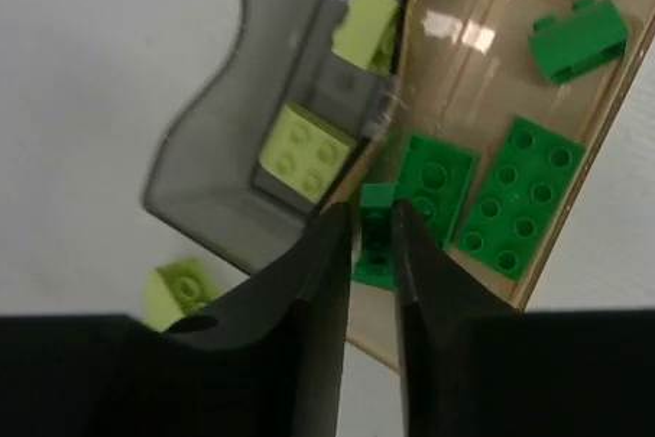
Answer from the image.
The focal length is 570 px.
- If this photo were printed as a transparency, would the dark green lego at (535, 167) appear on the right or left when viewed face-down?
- Left
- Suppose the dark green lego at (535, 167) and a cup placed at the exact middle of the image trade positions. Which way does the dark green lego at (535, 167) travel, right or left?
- Left
